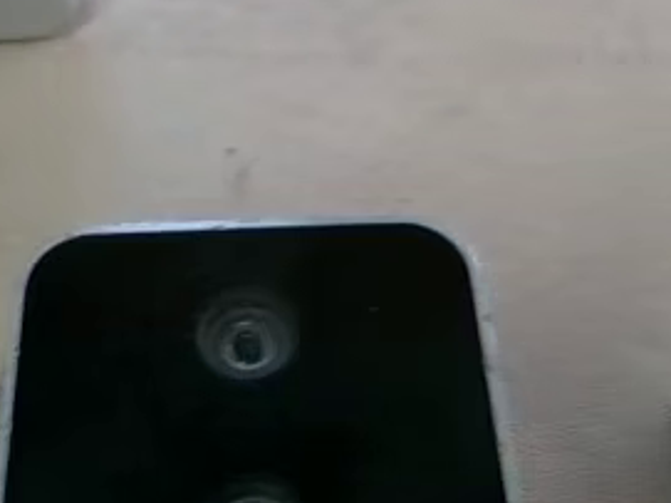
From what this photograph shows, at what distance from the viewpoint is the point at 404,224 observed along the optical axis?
3.80 inches

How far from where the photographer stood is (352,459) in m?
0.088

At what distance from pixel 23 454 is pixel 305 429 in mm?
25

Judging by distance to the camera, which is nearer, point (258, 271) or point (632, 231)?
point (258, 271)

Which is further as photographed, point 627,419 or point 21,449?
point 627,419

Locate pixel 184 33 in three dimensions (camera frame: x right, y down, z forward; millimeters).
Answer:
(-21, -30, 139)

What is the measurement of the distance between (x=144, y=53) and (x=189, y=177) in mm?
23

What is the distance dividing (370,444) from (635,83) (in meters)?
0.075

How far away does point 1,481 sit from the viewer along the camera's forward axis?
79 millimetres

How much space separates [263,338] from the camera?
0.300 ft

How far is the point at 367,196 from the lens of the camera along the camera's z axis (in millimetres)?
123

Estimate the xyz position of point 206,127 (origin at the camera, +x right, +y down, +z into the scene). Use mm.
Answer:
(-17, -16, 129)

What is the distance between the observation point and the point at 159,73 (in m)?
0.134

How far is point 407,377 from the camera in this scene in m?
0.092

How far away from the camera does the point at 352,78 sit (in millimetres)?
136

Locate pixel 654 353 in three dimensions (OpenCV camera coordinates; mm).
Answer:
(36, 12, 113)

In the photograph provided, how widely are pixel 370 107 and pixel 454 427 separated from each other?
0.055 metres

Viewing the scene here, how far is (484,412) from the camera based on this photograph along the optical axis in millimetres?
94

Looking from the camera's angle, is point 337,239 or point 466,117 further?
point 466,117

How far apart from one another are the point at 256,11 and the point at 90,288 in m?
0.065

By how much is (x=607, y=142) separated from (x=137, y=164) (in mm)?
61
